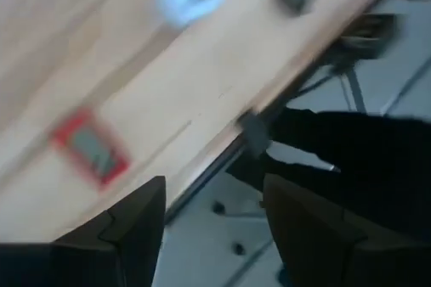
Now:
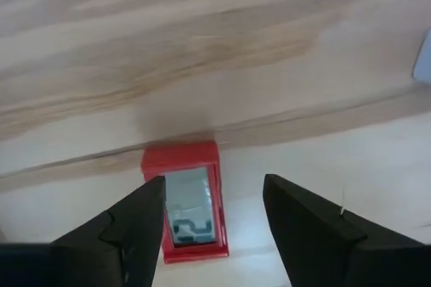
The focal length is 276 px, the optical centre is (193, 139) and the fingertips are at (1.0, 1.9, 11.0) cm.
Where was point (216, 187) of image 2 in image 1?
[101, 134]
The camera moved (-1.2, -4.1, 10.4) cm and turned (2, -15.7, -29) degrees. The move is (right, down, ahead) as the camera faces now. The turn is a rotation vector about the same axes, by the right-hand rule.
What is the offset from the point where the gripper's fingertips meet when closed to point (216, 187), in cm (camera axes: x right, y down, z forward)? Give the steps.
Same point in image 1: (101, 134)
Lens distortion: small
Without the rotation = (101, 134) rotated by (-2, 15.7, 29) degrees = (188, 120)
Disparity in y = 120 - 187 = -67 px
Pixels from centre = 120 - 139 = -19 px
Depth = (focal length · move down - pixels from centre · move ahead) / disparity = (276 · (-4.1) - (-19) · 10.4) / (-67) = (-1131.6 - (-197.6)) / (-67) = -934 / (-67) = 13.9 cm
Right of the camera = (x - centre x) · depth / focal length = (216 - 193) · 13.9 / 276 = 1.2 cm
Down from the camera = (y - centre y) · depth / focal length = (187 - 139) · 13.9 / 276 = 2.4 cm
Offset = (right, down, depth) - fingertips = (1.2, 2.4, 13.9) - (1.0, 1.9, 11.0) = (0.2, 0.5, 2.9) cm
Between the fingers? no
